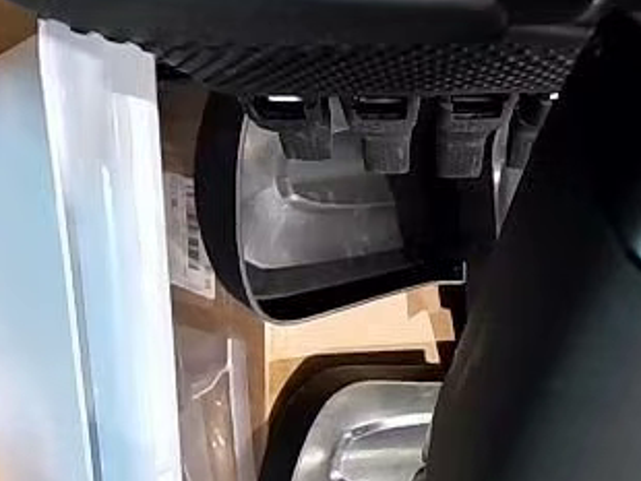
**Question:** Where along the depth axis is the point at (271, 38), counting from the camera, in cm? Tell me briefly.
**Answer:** From the lens, the point at (271, 38) is about 7.0 centimetres away.

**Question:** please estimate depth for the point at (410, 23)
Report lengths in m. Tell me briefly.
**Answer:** The camera sees the point at (410, 23) at a depth of 0.063 metres.

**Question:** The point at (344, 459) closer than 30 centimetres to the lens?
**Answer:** no

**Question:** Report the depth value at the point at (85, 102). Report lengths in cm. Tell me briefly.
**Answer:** Along the camera's viewing axis, the point at (85, 102) is 23.3 centimetres out.

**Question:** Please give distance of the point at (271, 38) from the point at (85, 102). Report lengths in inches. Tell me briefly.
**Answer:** The point at (271, 38) and the point at (85, 102) are 7.1 inches apart.

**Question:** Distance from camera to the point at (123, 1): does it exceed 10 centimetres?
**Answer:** no

